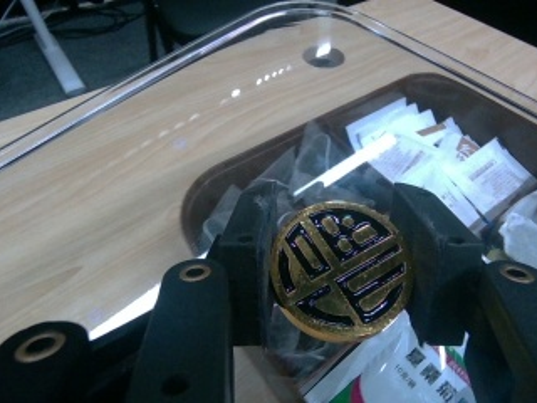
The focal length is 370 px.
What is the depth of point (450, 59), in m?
0.440
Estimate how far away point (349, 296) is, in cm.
8.6
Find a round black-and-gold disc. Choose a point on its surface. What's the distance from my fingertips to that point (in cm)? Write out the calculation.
Where the fingertips would meet: pixel (331, 226), depth ≈ 11.4 cm
Round black-and-gold disc: pixel (339, 269), depth ≈ 8.9 cm
Ahead = object depth - fingertip depth = 8.9 - 11.4 = -2.5 cm
Right of the fingertips ≈ 0.0 cm
Down from the fingertips ≈ 0.9 cm
Distance = sqrt(ahead^2 + right^2 + down^2) = sqrt((-2.5)^2 + 0.0^2 + 0.9^2) = 2.7 cm
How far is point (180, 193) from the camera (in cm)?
28.9
